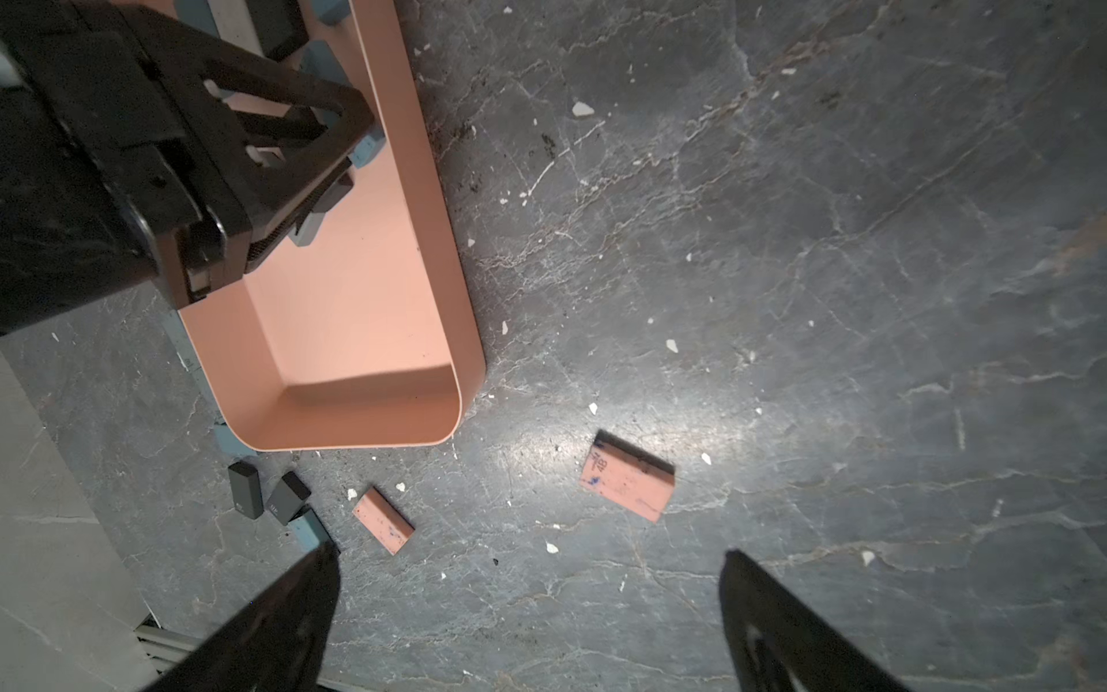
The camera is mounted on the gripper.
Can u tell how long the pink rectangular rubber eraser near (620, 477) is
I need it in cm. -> 5
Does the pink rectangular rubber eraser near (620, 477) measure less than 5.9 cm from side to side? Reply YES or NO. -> YES.
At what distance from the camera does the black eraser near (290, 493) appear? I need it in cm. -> 31
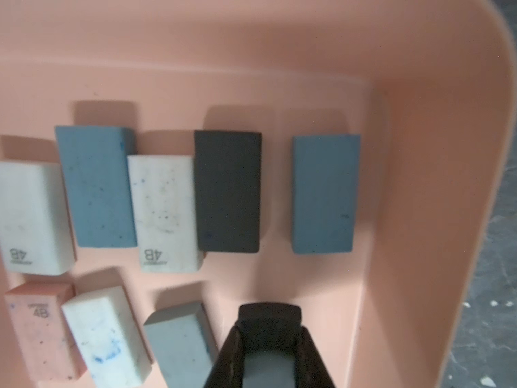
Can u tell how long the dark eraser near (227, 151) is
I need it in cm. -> 4
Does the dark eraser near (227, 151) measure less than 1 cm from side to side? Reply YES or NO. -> NO.
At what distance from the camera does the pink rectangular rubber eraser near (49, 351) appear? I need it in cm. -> 11
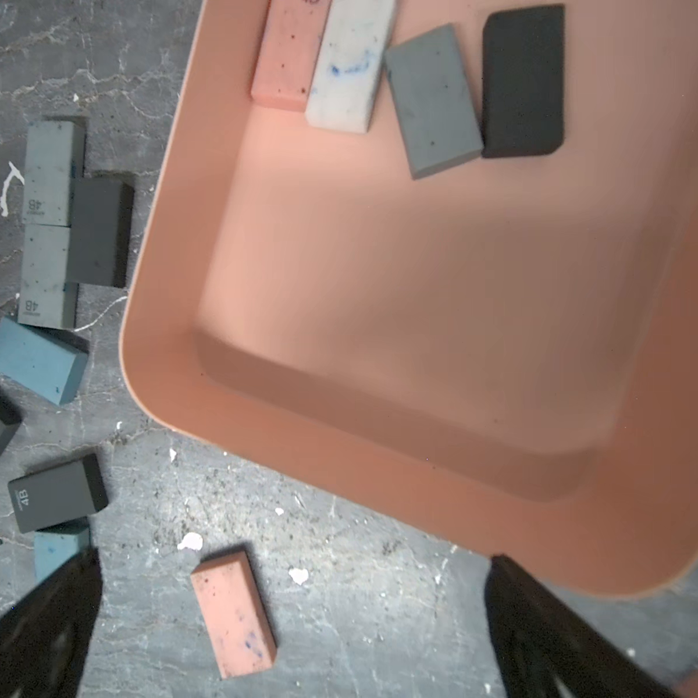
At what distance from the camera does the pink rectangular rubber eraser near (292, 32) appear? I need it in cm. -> 16
